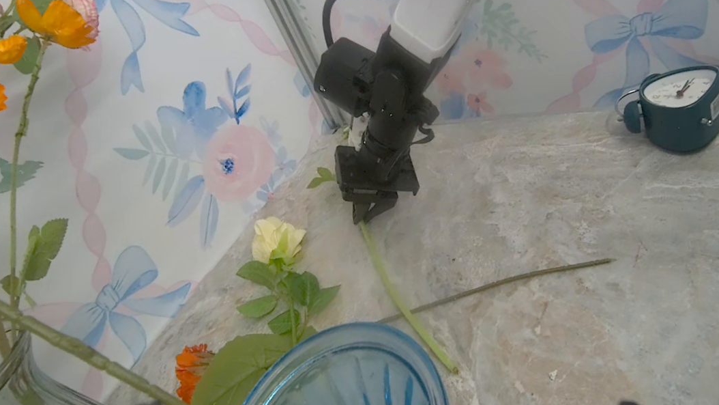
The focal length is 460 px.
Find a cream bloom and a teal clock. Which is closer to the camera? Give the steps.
Cream bloom: at (280, 237), depth ~ 62.3 cm
Teal clock: at (675, 106), depth ~ 49.2 cm
Compare the depths: 49.2 < 62.3
Closer to the camera: teal clock
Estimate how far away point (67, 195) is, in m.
0.579
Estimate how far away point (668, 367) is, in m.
0.353
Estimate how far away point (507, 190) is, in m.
0.572
